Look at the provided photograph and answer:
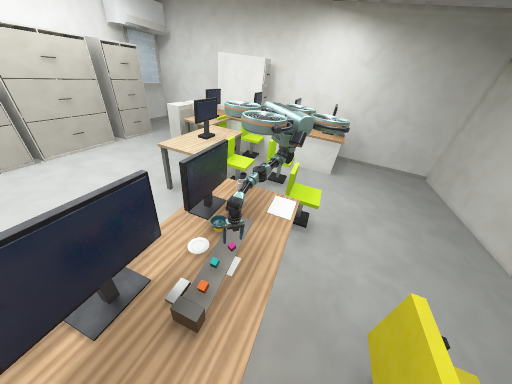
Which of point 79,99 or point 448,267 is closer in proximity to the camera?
point 448,267

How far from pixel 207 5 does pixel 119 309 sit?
6.045 metres

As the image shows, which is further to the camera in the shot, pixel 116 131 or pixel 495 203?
pixel 116 131

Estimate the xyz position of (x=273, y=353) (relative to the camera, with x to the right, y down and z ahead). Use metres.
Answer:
(0.128, 1.181, 1.362)

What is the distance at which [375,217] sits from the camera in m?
2.939

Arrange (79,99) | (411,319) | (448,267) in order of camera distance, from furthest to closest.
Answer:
(79,99) → (448,267) → (411,319)

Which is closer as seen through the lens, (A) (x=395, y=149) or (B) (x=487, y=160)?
(B) (x=487, y=160)

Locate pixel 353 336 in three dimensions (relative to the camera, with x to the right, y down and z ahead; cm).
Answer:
(79.4, 117.6, 151.6)

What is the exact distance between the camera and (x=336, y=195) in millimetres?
3362

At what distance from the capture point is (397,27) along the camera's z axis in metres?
3.461

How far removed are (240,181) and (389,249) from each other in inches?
83.86

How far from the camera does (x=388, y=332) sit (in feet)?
2.999

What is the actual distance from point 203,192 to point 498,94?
5192 millimetres

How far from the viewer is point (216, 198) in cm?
159.6

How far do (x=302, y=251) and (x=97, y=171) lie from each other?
3450mm

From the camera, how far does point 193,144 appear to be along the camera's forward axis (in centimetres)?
262.5

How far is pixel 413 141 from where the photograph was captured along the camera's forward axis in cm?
419.2

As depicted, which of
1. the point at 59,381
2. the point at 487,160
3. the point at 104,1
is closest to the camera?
the point at 59,381

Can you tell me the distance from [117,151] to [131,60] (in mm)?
1973

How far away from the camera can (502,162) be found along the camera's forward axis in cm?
277.4

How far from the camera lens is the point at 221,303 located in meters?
0.909

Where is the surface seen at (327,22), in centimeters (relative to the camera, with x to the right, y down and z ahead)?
(144.6, -342.7, 376.6)

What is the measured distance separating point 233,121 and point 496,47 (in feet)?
15.790
